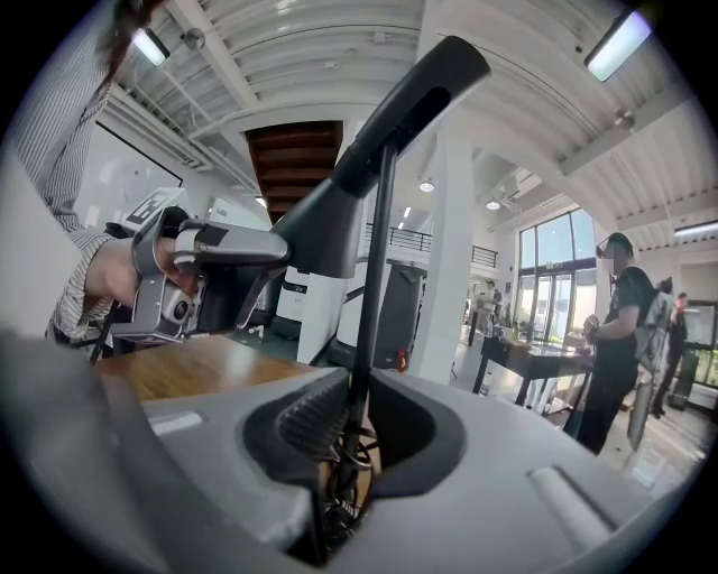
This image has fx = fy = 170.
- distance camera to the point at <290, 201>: 240.9 cm
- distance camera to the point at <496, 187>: 453.8 cm
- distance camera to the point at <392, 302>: 142.0 cm
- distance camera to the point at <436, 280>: 96.5 cm
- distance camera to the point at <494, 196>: 504.9 cm
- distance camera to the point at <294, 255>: 16.5 cm
